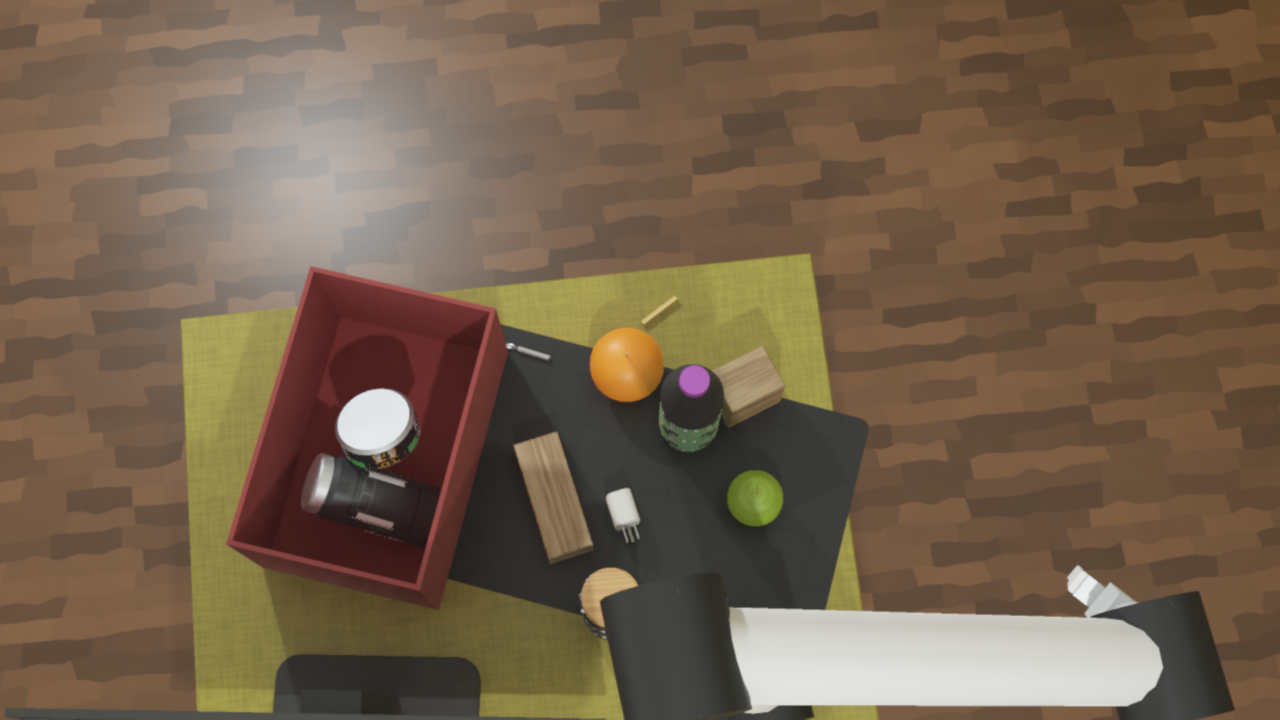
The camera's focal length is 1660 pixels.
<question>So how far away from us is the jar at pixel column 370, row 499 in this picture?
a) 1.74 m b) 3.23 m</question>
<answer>a</answer>
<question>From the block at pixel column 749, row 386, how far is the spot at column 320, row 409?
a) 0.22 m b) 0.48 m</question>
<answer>b</answer>
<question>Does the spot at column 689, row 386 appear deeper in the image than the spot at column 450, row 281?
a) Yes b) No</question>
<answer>b</answer>
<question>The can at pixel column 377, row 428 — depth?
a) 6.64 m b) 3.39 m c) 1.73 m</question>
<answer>c</answer>
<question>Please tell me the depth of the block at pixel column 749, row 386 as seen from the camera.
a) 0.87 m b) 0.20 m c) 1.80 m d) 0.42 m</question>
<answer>c</answer>
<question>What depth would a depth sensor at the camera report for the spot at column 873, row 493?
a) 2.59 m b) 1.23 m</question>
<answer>a</answer>
